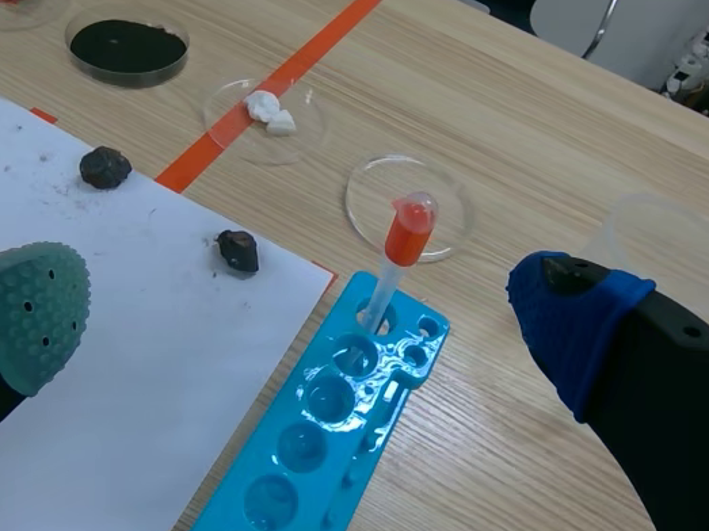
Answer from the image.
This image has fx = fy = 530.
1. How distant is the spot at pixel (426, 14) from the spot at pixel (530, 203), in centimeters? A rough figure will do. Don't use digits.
Twenty-four centimetres.
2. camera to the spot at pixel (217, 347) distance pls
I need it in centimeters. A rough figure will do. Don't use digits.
Twenty-nine centimetres.
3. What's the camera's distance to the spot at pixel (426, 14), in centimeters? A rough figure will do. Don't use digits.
Fifty-two centimetres.
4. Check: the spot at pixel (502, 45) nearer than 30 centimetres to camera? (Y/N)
N.
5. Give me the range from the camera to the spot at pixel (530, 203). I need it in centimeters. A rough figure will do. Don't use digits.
Forty centimetres.
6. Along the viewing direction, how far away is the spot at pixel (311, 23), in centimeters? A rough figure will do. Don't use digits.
Forty-seven centimetres.
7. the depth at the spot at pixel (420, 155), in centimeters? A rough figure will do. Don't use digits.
Forty-one centimetres.
